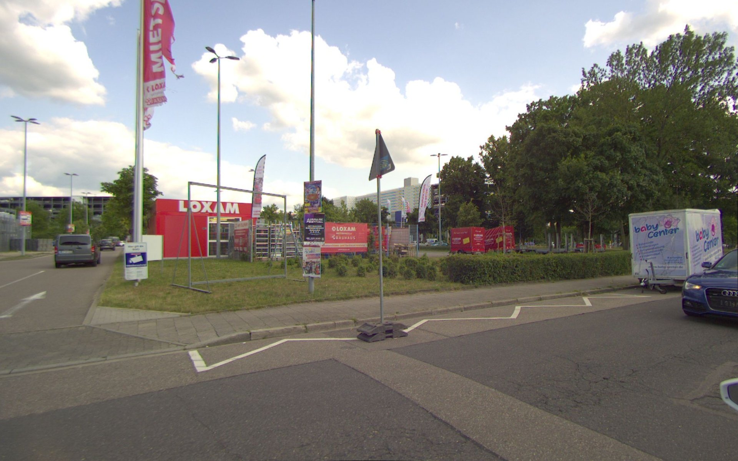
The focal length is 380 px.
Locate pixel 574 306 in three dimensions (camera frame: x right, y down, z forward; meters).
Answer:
(4.61, 1.60, 8.62)

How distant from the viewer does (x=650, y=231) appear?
12.3m

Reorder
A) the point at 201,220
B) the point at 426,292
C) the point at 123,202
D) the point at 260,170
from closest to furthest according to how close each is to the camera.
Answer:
the point at 426,292
the point at 260,170
the point at 201,220
the point at 123,202

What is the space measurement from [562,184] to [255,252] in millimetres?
22910

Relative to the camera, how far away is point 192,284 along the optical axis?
10959 mm

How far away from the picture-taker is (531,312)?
811 cm

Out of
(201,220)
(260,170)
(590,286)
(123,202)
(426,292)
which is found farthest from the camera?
(123,202)

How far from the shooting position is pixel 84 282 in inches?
508

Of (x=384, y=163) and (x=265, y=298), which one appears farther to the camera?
(x=265, y=298)

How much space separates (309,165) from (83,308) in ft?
19.9

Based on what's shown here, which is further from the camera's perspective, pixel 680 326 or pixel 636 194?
pixel 636 194

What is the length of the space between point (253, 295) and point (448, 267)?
21.6ft

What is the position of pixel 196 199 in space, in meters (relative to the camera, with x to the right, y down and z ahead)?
(-11.10, -2.02, 23.93)

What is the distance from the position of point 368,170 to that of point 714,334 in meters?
6.11

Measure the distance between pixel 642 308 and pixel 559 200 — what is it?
2623cm

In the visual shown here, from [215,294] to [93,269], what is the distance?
13256mm

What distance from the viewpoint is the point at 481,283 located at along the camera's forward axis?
12523 millimetres

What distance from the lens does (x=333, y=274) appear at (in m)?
14.2

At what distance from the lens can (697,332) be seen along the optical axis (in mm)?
6126

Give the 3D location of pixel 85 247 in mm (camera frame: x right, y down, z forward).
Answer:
(-15958, 751, 21059)

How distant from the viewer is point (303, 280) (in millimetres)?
12402

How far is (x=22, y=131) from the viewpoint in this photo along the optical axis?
3521cm

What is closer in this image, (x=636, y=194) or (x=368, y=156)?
(x=368, y=156)
